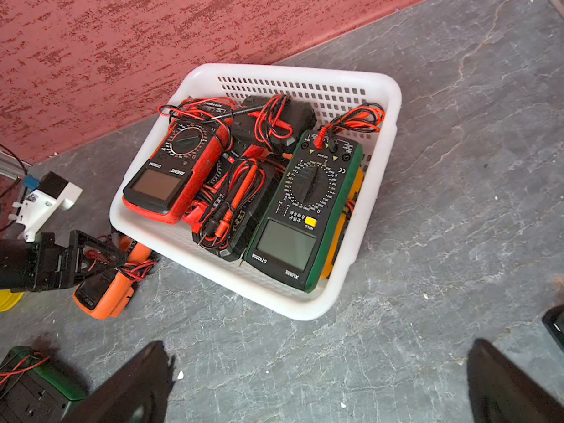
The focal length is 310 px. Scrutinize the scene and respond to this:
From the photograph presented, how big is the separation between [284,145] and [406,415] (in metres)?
0.306

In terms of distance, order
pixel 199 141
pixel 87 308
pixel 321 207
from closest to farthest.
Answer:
1. pixel 321 207
2. pixel 199 141
3. pixel 87 308

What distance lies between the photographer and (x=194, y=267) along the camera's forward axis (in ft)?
1.154

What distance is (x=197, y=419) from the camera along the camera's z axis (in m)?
0.404

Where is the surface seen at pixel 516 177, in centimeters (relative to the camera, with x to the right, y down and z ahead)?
(27.5, -3.8, 33.0)

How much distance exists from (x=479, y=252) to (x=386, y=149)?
0.154m

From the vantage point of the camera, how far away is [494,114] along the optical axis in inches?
14.33

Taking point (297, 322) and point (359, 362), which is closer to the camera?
point (359, 362)

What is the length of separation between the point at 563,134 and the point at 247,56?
523 millimetres

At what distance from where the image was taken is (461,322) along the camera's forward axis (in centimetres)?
31.2

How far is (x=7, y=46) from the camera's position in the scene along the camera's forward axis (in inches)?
22.14

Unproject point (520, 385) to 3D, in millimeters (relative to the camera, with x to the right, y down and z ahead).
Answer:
(54, 37, 67)

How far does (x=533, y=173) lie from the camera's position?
32.3 centimetres

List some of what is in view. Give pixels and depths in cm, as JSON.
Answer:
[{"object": "basket", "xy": [287, 72], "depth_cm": 40.1}]

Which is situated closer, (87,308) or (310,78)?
(310,78)

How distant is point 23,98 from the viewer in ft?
2.183

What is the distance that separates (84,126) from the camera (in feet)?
2.445

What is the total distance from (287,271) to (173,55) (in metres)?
0.477
